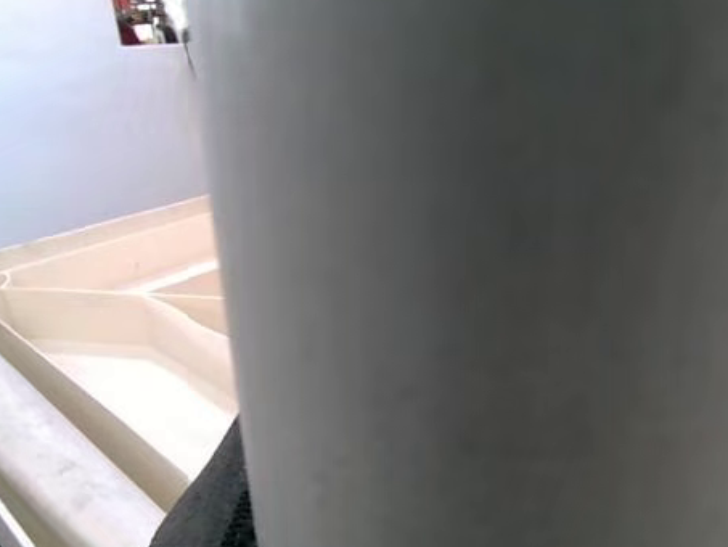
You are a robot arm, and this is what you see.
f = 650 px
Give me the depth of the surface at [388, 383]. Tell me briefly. 5.1 cm from the camera.
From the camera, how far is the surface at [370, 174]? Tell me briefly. Close to 4.6 cm.
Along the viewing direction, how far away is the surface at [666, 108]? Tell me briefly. Estimated at 4.2 cm.
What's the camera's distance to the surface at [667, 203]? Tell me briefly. Estimated at 4.3 cm.
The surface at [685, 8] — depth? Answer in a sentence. It's 4.0 cm away.
